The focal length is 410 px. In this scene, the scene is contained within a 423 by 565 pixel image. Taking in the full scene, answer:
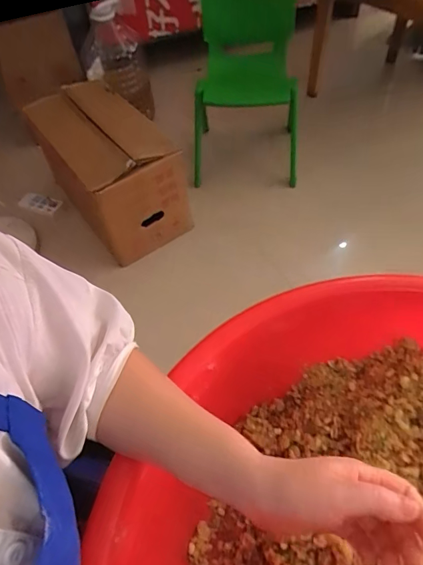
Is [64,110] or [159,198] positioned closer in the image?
[159,198]

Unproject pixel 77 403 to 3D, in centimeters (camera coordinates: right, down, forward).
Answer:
(-11.9, 10.6, 35.9)

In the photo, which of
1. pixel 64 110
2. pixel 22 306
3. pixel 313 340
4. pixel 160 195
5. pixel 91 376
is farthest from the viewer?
pixel 64 110

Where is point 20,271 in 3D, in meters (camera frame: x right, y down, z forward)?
(-0.151, -0.009, 0.322)

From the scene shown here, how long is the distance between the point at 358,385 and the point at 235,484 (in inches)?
10.87

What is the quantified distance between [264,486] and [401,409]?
0.255 meters

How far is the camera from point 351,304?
1.668ft

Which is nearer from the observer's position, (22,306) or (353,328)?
(22,306)

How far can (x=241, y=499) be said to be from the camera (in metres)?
0.334

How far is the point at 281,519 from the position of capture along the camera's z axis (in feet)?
1.030

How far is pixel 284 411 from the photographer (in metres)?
0.570

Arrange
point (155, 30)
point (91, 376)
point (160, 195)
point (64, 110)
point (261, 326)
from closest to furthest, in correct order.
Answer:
point (91, 376)
point (261, 326)
point (160, 195)
point (64, 110)
point (155, 30)

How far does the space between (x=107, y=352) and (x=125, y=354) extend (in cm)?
2.4

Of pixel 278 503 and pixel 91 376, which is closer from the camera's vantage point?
pixel 278 503

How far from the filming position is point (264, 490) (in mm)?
324

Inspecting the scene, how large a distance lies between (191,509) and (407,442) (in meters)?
0.280

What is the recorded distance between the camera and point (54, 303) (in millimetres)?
337

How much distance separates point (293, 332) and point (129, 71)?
1.845 m

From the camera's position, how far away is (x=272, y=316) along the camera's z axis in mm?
489

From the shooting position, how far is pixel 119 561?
0.361 metres

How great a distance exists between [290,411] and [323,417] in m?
0.047

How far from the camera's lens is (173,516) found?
506 millimetres

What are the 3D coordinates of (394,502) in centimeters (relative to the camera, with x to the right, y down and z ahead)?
(12.8, 15.4, 28.5)
